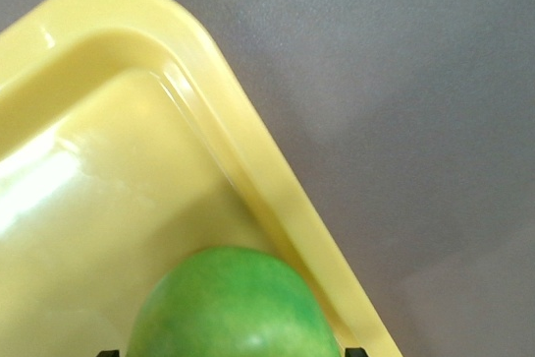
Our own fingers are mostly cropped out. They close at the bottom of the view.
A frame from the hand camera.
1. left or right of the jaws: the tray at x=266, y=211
right
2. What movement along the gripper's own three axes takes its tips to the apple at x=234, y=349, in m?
0.003 m to the right, 0.024 m up and 0.043 m back
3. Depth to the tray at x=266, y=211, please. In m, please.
0.151 m
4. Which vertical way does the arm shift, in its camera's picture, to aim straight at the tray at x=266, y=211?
up
